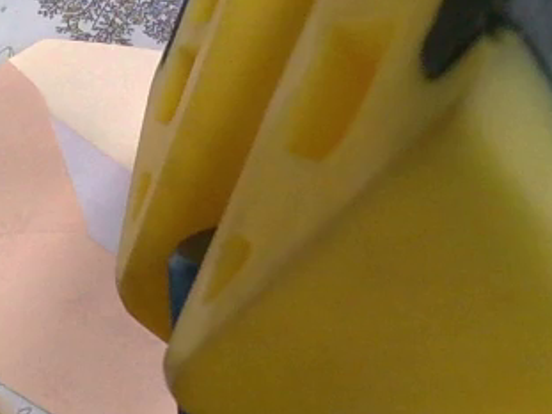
- the depth at the surface at (x=158, y=84)?
1) 15 cm
2) 10 cm
- 2
- How far does the surface at (x=229, y=52) lie from the point of view of this shot?
1) 8 cm
2) 36 cm
3) 17 cm
4) 79 cm
- 1
- Work out how far the surface at (x=545, y=192) is from the surface at (x=229, y=52).
1) 5 cm
2) 22 cm
3) 8 cm
4) 13 cm
- 1
- Which one is closer up, the surface at (x=545, y=192) or the surface at (x=63, y=299)?
1) the surface at (x=63, y=299)
2) the surface at (x=545, y=192)
- 2
- How far into the scene is the surface at (x=47, y=98), counting from the camera?
1) 13 cm
2) 20 cm
3) 30 cm
- 3
